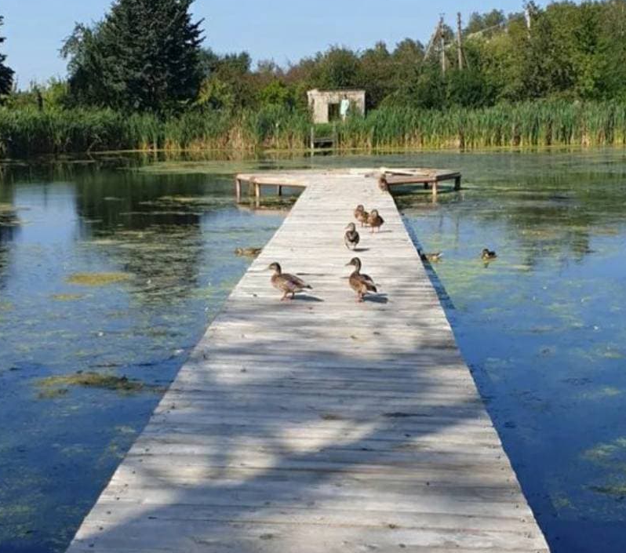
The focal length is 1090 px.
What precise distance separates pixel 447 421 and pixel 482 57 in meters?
41.8

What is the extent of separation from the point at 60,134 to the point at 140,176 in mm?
9620

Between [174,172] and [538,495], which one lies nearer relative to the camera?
[538,495]

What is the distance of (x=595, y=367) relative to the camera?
20.3 ft

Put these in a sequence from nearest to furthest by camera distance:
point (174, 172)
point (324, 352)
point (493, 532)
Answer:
point (493, 532) < point (324, 352) < point (174, 172)

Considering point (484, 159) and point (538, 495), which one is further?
point (484, 159)

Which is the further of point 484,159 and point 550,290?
point 484,159

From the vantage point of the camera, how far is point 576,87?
37.6 meters

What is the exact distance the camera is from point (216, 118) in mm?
31102

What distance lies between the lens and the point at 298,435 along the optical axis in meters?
3.94

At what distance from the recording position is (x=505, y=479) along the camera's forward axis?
346cm

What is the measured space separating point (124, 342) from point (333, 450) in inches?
128

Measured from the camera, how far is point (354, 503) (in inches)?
127

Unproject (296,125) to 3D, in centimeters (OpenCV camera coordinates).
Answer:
(-45, -410, 3039)

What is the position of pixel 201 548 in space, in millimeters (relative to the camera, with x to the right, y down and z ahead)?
(-301, 731, 2878)

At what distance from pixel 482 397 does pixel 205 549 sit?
300cm

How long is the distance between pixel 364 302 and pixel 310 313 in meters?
0.48

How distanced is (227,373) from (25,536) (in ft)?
4.48

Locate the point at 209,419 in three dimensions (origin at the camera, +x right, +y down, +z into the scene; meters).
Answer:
(-0.40, 0.55, 4.17)

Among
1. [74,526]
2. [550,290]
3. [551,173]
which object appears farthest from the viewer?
[551,173]

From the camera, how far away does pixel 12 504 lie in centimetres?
409

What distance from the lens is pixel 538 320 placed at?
7.52 m

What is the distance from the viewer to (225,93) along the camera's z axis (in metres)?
41.9
